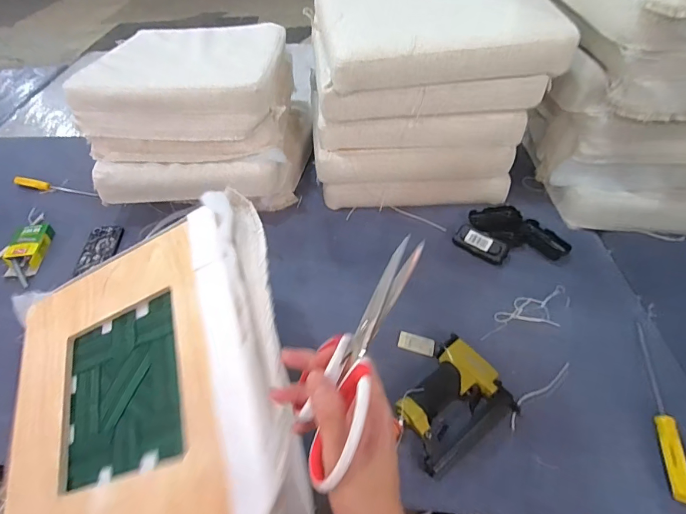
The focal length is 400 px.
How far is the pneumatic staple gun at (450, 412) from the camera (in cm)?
63.4
